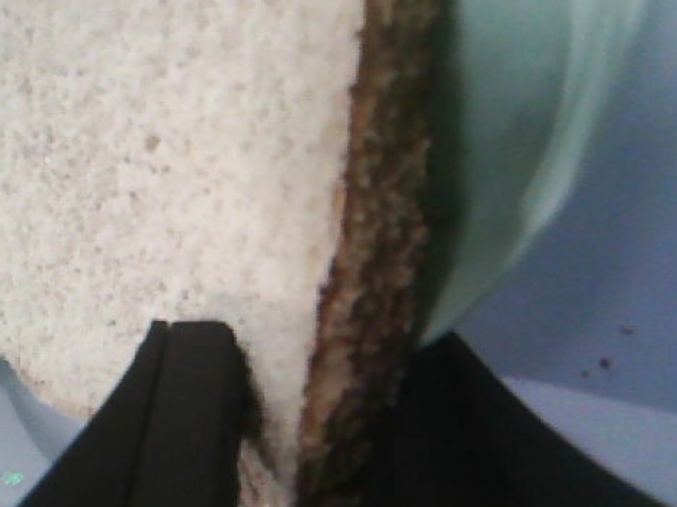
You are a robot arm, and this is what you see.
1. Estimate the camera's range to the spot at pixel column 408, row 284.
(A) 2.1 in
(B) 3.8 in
B
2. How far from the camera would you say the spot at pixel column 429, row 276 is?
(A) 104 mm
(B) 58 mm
A
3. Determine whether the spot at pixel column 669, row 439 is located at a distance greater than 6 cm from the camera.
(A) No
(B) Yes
B
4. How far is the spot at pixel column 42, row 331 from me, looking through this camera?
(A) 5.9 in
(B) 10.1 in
A
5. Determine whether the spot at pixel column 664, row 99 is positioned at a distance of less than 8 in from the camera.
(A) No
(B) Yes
B
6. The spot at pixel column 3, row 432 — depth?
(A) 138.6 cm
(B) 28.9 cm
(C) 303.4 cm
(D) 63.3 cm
B
